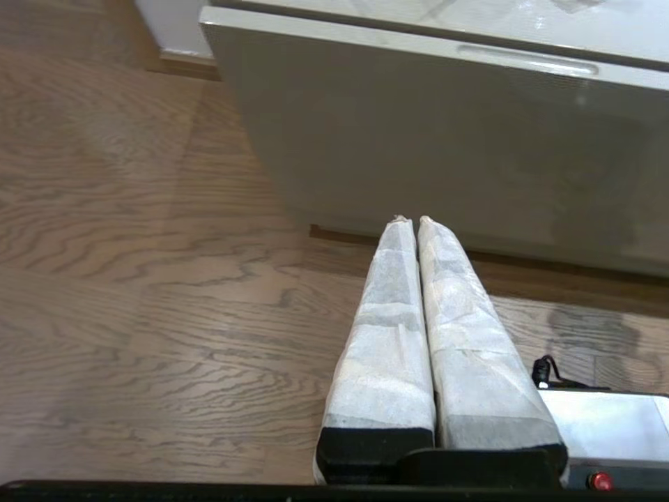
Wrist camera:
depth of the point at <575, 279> I'd say 36.7 in.
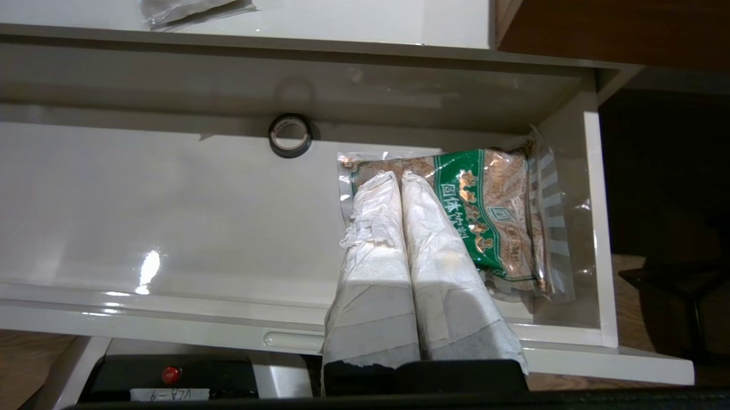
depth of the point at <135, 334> I'd say 11.4 in.
